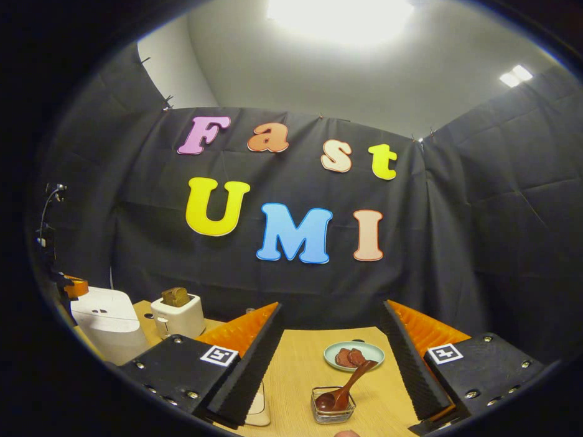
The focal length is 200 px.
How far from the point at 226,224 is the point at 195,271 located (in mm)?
328

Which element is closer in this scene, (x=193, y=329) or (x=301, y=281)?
(x=193, y=329)

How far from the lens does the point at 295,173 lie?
3.458ft

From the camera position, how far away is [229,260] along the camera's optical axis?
0.956 m

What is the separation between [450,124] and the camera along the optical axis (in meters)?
0.862

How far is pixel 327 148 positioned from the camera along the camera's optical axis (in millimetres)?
1094

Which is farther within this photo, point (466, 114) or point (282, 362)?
point (466, 114)

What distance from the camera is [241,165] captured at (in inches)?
40.23

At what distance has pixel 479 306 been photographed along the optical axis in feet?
1.620

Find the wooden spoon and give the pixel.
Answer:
(343,391)

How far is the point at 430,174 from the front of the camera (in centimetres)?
105.3

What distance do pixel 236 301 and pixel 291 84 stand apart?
261.2 cm

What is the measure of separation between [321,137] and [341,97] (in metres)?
1.559

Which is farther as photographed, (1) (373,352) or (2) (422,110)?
(2) (422,110)

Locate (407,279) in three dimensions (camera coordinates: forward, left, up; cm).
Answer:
(90.1, -60.6, -37.8)

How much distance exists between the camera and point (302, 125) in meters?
1.107

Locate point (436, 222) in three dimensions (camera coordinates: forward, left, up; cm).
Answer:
(88.7, -77.6, -2.3)

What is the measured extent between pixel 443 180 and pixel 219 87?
2878 millimetres
